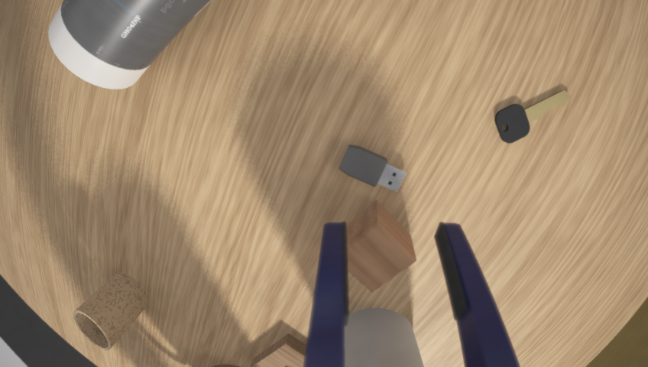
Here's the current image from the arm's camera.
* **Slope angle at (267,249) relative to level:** 0°
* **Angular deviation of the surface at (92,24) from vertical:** 65°
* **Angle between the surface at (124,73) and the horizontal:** 80°
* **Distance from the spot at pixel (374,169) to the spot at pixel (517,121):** 0.085 metres
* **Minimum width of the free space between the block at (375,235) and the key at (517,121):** 0.076 metres
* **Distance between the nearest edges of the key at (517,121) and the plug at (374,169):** 0.057 metres
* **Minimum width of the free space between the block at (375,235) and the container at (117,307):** 0.185 metres
